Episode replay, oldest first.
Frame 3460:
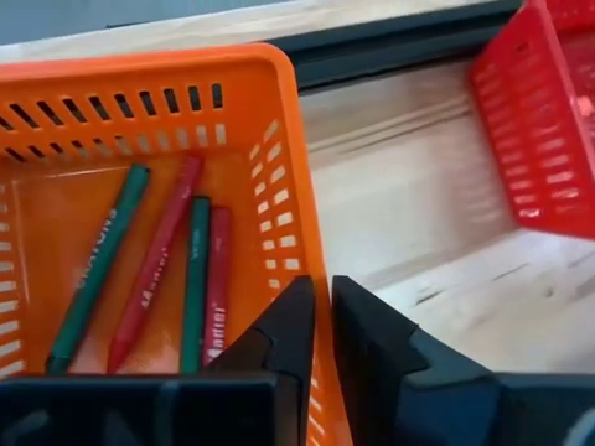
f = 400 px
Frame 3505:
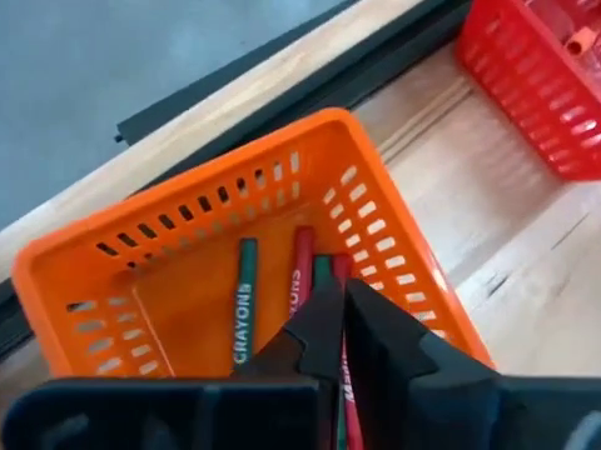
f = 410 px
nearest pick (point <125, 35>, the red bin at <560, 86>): the red bin at <560, 86>
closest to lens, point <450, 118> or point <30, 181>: point <450, 118>
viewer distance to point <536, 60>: 160 millimeters
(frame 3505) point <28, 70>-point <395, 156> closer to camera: point <395, 156>
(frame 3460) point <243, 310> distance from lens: 164 millimeters
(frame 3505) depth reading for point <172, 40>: 1076 millimeters
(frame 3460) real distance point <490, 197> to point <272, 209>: 124 millimeters
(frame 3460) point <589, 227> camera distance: 163 millimeters
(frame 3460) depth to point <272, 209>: 145 millimeters
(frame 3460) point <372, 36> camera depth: 176 millimeters
